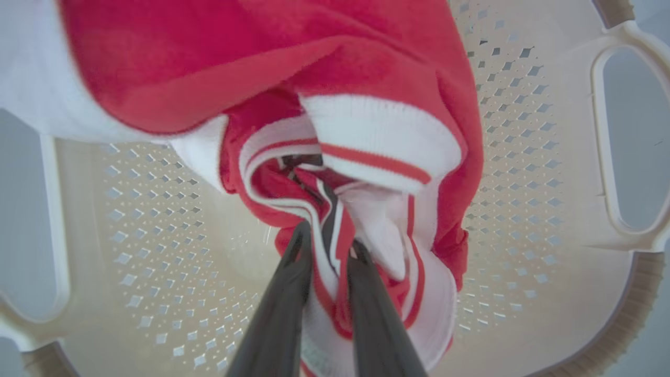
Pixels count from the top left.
Given the point at (x=77, y=179) and the point at (x=110, y=173), return the one closer to the camera. Answer: the point at (x=77, y=179)
How far away from the viewer does the point at (x=68, y=185) sit? Answer: 16.1 cm
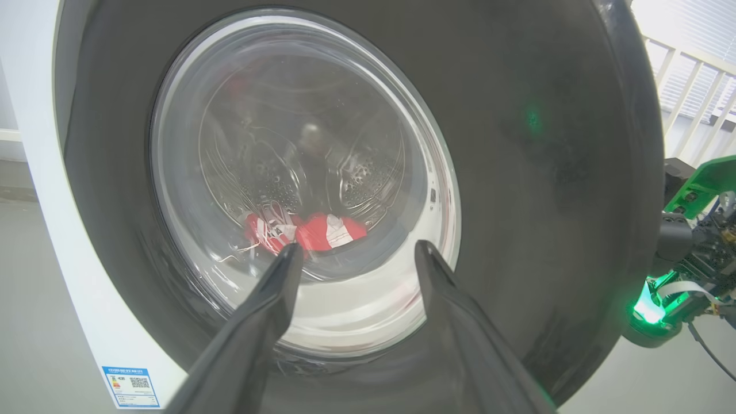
Given the point at (x=163, y=374) and the point at (x=670, y=115), return the one closer to the camera. Answer: the point at (x=163, y=374)
How far away from the viewer does the point at (x=663, y=61) sit? Answer: 128.1 cm
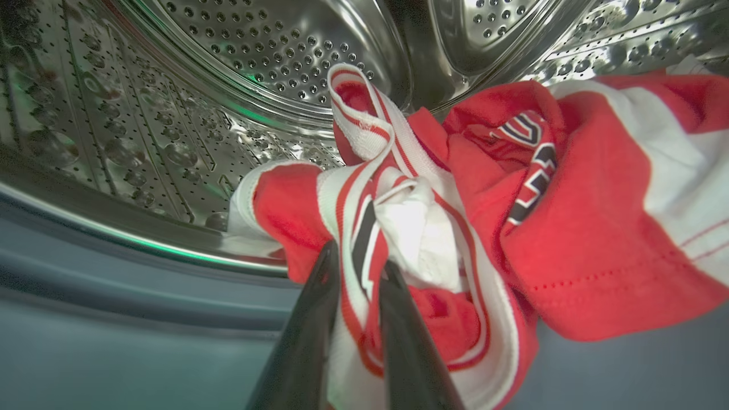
Given the perforated steel drum at (x=273, y=50) and the point at (x=224, y=310), return the one closer to the camera. Answer: the point at (x=224, y=310)
How far away from the viewer does the point at (x=160, y=255) sit? Answer: 12.3 cm
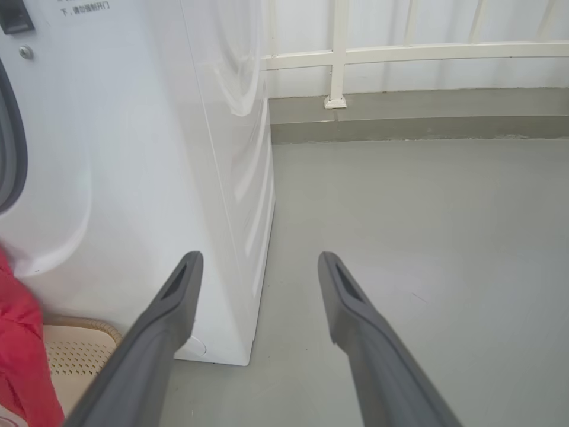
Given the point at (x=382, y=287) and the pale railing at (x=405, y=53), return the one closer to the camera. Answer: the point at (x=382, y=287)
How far away from the viewer does the point at (x=495, y=317) sit? Answer: 52.4 cm
